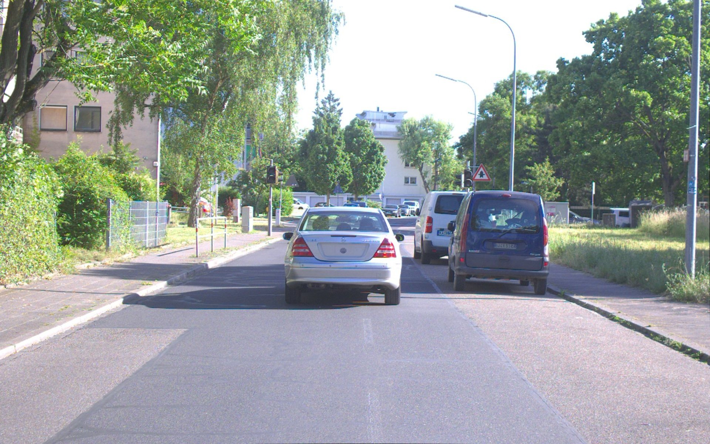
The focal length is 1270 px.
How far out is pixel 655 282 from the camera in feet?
75.4

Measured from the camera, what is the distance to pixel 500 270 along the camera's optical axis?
70.5 ft

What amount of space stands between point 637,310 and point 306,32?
3238 centimetres

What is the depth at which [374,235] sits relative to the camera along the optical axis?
17.2 meters

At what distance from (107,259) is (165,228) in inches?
289

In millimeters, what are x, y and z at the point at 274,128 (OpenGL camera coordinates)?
(-3109, 3505, -50262)

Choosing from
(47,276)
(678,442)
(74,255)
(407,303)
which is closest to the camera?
(678,442)

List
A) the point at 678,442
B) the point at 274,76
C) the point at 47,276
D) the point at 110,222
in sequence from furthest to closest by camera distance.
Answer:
the point at 274,76 > the point at 110,222 > the point at 47,276 > the point at 678,442

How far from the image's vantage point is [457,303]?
62.8 feet

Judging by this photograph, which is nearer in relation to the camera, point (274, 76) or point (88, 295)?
point (88, 295)

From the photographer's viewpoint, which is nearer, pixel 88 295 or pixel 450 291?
pixel 88 295

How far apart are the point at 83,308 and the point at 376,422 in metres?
8.99

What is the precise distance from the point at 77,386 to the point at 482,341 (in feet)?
17.2

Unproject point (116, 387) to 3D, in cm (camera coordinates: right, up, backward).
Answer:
(-191, -137, -1024)

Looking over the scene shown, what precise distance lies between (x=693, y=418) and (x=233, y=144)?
140 ft

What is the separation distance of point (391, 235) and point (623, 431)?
8.66 meters

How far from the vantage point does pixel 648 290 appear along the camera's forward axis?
22588mm

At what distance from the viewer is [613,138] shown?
66.7 m

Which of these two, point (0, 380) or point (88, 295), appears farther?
point (88, 295)

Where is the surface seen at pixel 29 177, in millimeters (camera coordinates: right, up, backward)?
(-5098, 631, -19968)

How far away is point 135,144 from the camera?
2355 inches

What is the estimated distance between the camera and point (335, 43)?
5340 cm

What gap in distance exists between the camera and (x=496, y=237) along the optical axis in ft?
70.6
